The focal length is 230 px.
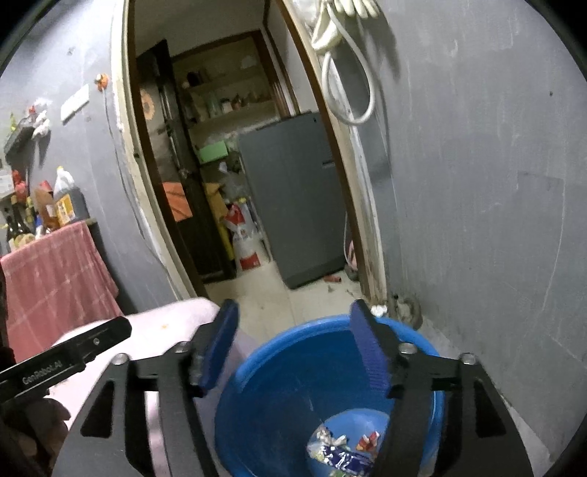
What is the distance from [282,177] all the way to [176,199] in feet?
2.674

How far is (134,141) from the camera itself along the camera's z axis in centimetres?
57.9

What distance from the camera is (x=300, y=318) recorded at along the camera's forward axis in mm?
1005

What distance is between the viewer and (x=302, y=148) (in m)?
1.020

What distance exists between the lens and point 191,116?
158.8 centimetres

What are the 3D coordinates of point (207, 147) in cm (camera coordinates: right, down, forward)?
(-68.0, -78.7, 162.3)

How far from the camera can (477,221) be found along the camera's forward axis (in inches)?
15.40

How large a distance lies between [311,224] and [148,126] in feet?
4.437

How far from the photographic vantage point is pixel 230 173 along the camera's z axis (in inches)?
63.02

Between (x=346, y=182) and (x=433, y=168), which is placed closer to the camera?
(x=433, y=168)

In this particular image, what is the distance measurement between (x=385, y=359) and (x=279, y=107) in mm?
2021

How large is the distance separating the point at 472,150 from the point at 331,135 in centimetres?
51.4

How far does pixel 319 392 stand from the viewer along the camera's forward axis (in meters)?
0.356

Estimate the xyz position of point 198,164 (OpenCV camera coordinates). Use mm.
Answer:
(-688, -592, 1504)

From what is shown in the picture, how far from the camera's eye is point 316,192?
3.581ft

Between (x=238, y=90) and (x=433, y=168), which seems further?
(x=238, y=90)

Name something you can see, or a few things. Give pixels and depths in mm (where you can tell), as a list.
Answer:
- grey fridge (293, 198): 1076 mm
- blue plastic basin (279, 396): 314 mm
- pink cloth (51, 279)

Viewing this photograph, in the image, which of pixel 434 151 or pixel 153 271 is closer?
pixel 434 151
